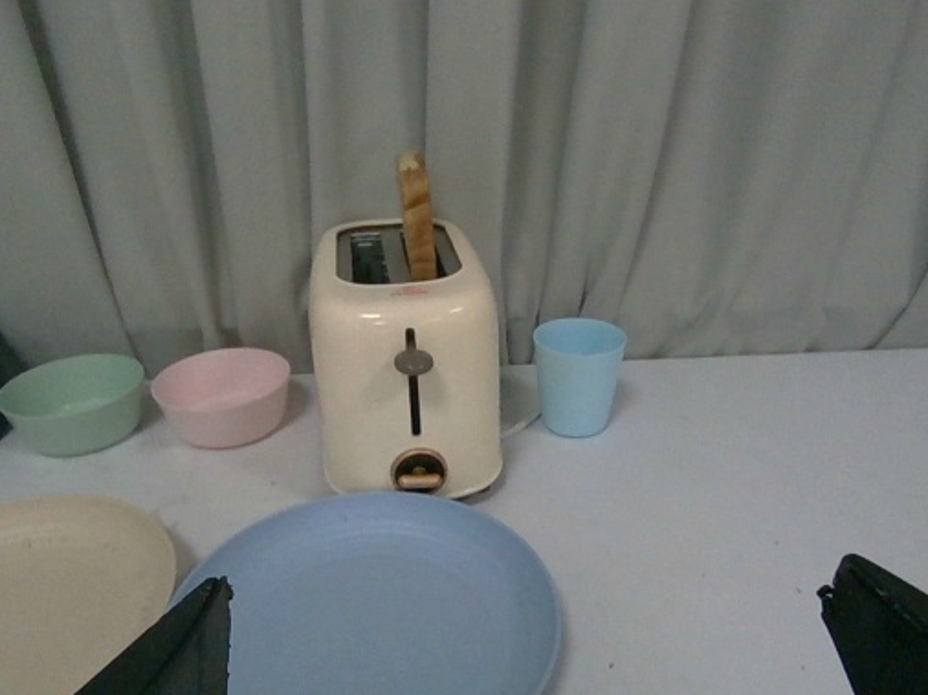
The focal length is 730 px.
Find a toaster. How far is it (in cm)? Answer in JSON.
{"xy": [406, 349], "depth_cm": 46.6}
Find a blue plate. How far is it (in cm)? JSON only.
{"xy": [397, 624], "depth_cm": 44.1}
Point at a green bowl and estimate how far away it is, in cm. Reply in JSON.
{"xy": [83, 417], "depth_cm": 59.9}
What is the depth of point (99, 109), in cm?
58.7
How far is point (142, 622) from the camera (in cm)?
43.8
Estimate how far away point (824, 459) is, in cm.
59.0
